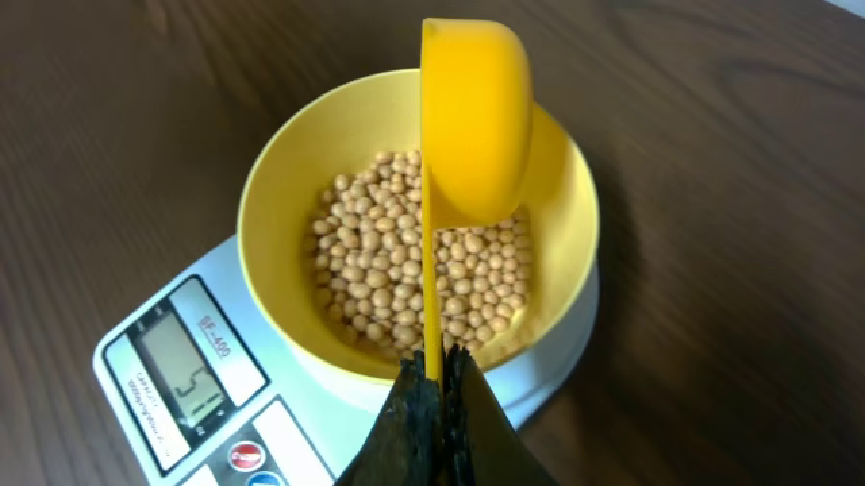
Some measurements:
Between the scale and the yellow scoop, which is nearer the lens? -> yellow scoop
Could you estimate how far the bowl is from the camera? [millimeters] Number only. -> 180
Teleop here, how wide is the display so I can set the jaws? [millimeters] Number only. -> 19
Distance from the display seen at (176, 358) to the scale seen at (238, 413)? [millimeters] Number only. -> 41
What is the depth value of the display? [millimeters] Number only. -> 192
